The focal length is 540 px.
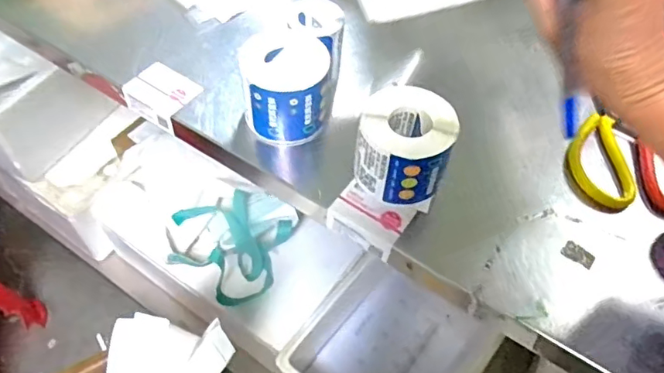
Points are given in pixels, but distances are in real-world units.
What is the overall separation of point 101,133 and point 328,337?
0.662m

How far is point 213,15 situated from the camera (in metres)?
0.579

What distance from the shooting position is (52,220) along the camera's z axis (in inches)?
52.97

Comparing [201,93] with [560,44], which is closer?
[560,44]

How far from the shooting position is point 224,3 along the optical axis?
1.921 ft

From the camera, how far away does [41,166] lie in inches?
44.48

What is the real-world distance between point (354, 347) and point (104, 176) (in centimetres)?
66.9

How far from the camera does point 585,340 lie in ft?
1.275

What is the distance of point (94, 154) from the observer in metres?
1.155

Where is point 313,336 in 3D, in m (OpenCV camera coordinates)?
(-0.042, 0.333, 1.190)

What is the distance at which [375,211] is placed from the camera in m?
0.439

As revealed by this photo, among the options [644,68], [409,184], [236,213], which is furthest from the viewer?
[236,213]

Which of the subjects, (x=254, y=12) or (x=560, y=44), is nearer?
(x=560, y=44)

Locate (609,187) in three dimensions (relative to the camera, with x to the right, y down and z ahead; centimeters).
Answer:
(24.7, 0.1, 47.6)

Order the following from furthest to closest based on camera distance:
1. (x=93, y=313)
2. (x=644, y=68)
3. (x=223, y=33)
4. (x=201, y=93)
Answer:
(x=93, y=313), (x=223, y=33), (x=201, y=93), (x=644, y=68)

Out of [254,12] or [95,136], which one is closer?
[254,12]

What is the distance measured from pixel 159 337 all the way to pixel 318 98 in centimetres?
34.5

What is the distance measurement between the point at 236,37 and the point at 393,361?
2.786 ft

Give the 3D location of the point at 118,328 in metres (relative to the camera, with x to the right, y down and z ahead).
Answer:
(-0.239, 0.159, 0.600)

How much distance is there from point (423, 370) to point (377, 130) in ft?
2.925

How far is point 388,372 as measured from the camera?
116.1 centimetres

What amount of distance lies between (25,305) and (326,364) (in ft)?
2.480

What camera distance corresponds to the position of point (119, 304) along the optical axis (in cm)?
150.4
